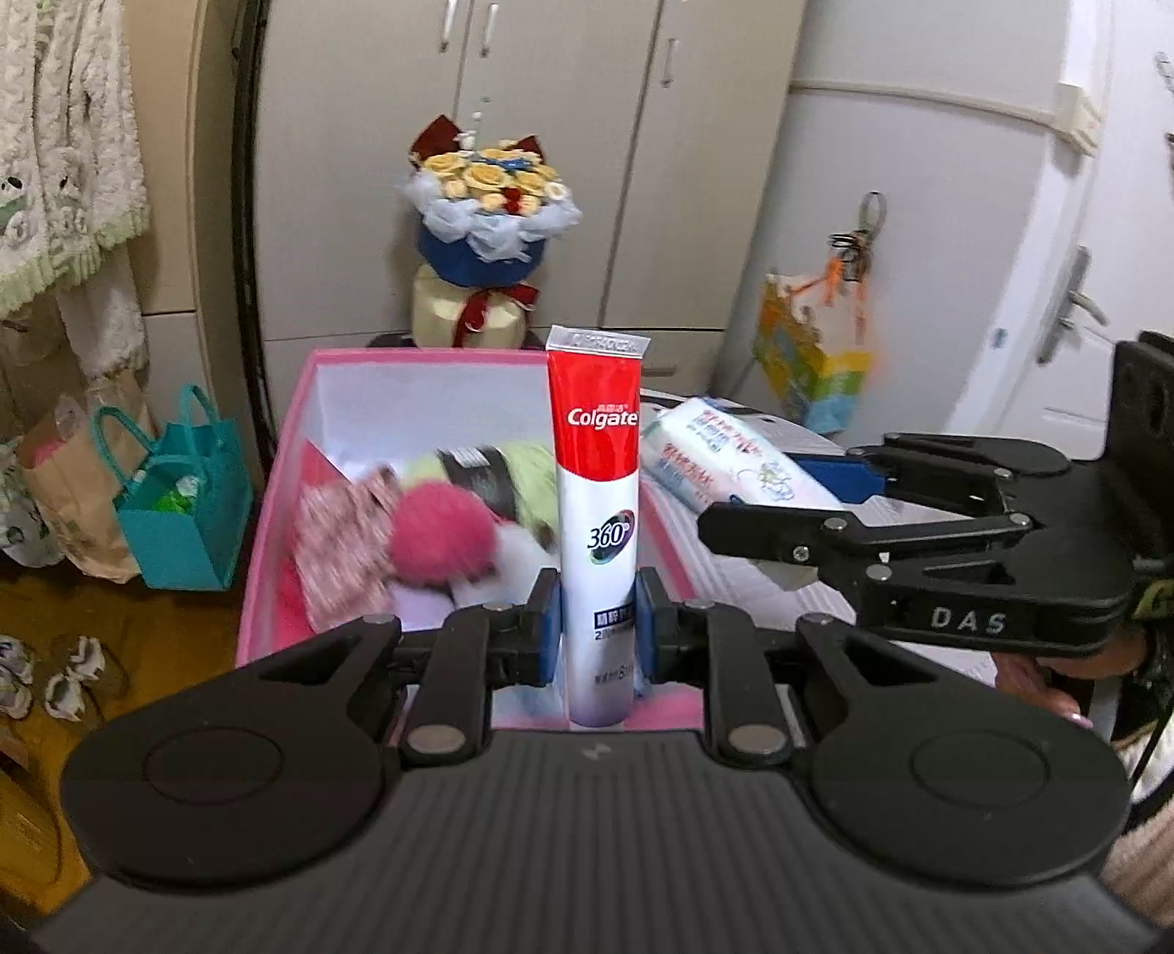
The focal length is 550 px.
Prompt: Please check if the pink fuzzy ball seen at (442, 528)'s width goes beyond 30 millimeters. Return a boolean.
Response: true

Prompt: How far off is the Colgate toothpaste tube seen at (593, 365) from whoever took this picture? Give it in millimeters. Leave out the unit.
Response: 138

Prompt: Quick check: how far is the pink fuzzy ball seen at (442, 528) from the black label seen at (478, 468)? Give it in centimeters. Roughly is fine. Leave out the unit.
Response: 8

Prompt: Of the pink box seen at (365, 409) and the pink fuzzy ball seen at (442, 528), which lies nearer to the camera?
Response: pink fuzzy ball

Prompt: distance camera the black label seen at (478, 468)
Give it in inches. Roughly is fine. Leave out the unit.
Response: 14

